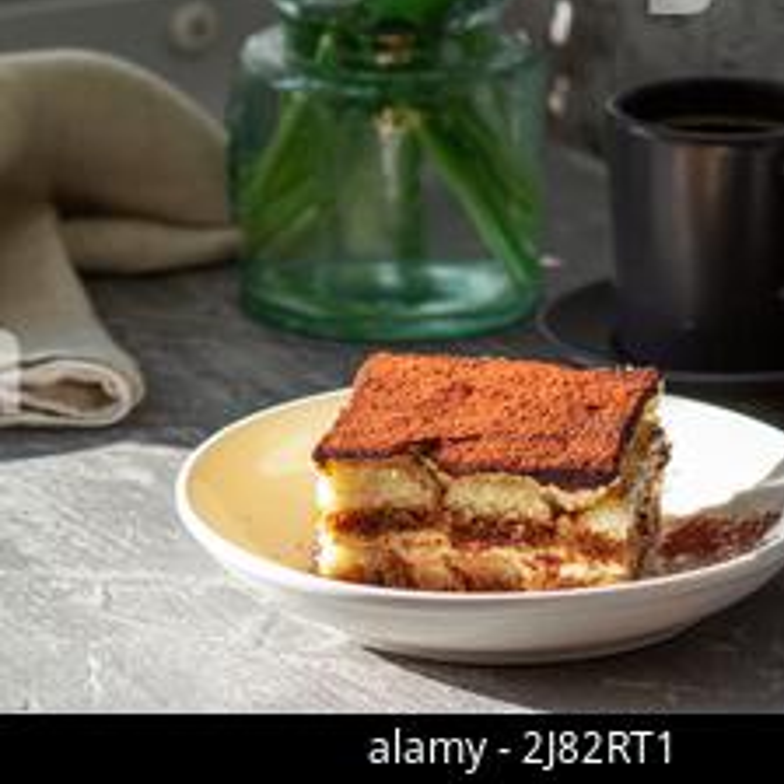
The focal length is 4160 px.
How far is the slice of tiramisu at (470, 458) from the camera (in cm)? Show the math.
Edges: (312, 453), (670, 453)
True span: about 11.2 cm
Apparent span = 670 - 312 = 358 px
Distance from the camera = focal length * true span / apparent span = 4160 * 11.2 / 358 = 130.1 cm
